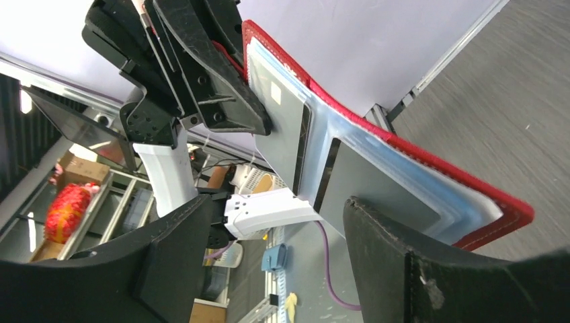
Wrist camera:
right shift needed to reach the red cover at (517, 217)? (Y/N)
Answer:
Y.
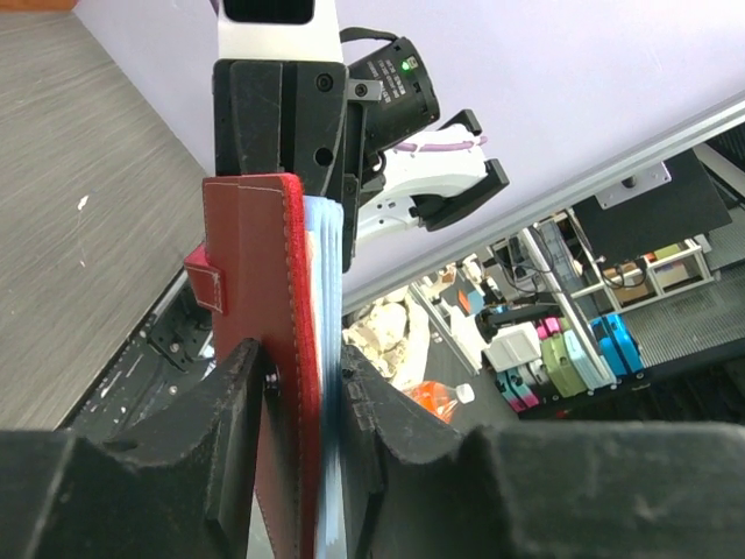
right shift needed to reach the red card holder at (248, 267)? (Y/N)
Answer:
N.
